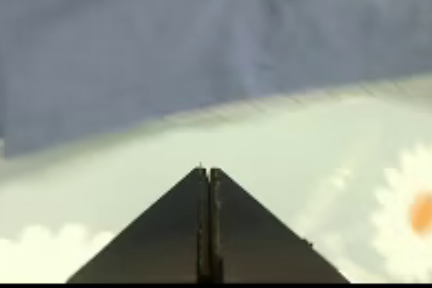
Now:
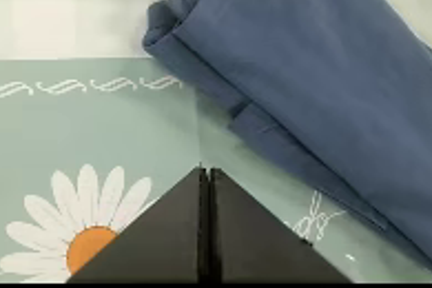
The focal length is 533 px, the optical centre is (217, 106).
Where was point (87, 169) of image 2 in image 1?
[33, 231]
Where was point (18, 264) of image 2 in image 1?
out of view
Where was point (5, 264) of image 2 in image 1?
out of view
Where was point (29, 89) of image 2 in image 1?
out of view
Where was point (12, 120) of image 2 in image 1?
out of view
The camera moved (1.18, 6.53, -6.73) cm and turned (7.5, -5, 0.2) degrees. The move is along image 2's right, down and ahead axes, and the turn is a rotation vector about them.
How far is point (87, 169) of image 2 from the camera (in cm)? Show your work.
Same point in image 1: (33, 231)
Lens distortion: small
Corrected for the turn = (33, 231) rotated by (-7.5, 5, -0.2) degrees = (78, 304)
Shift in y = 304 - 169 = 135 px
Pixels from centre = 304 - 106 = 198 px
Depth = (focal length · move down - pixels from centre · move ahead) / shift = (533 · 6.53 - 198 · (-6.73)) / 135 = (3480.49 - (-1332.54)) / 135 = 4813.03 / 135 = 35.7 cm
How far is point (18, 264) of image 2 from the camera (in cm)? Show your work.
Same point in image 1: out of view, so can't triangulate
Depth ≈ 33.3 cm
